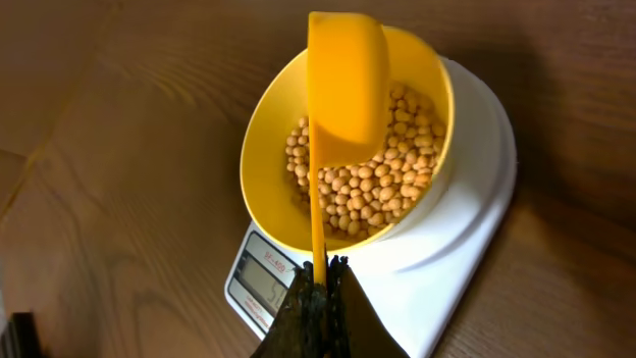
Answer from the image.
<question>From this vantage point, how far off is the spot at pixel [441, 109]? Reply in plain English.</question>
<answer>Roughly 166 mm.</answer>
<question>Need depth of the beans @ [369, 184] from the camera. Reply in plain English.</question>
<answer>Close to 181 mm.</answer>
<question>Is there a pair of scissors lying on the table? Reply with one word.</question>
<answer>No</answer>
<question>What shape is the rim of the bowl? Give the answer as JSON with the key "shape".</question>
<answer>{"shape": "round"}</answer>
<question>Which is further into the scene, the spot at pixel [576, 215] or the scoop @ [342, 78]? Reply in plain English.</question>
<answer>Looks like the spot at pixel [576, 215].</answer>
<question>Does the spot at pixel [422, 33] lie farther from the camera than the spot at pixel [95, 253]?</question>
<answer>No</answer>
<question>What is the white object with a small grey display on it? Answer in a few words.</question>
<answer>A digital kitchen scale</answer>
